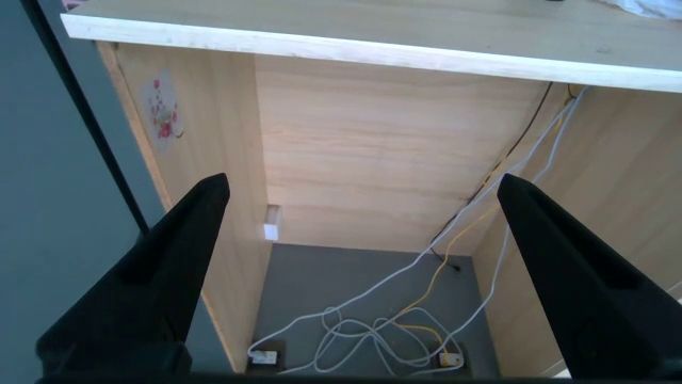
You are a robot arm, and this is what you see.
[request] For the spot at pixel x=371, y=302 and the spot at pixel x=334, y=38, whose distance to the camera is larger? Reply in plain English.
[reply] The spot at pixel x=371, y=302, it's more distant.
[request] Which is further off, the spot at pixel x=313, y=92 or the spot at pixel x=283, y=221? Reply in plain English.
[reply] Farther: the spot at pixel x=283, y=221
[request] Tell me: the spot at pixel x=649, y=255 or the spot at pixel x=419, y=313, which is nearer the camera? Reply in plain English.
[reply] That's the spot at pixel x=649, y=255.
[request] Find the distance between the spot at pixel x=389, y=230 and the camera. [millimeters] Reply in plain English.
[reply] It's roughly 1247 mm from the lens.
[request] What distance separates the spot at pixel x=419, y=313 from the spot at pixel x=389, y=230 (millimeters)? Reply in plain English.
[reply] 284 mm or so.
[request] How far does the spot at pixel x=283, y=221 sit from the spot at pixel x=649, y=255 (millimeters)? Reply in plain English.
[reply] Estimated: 934 mm.
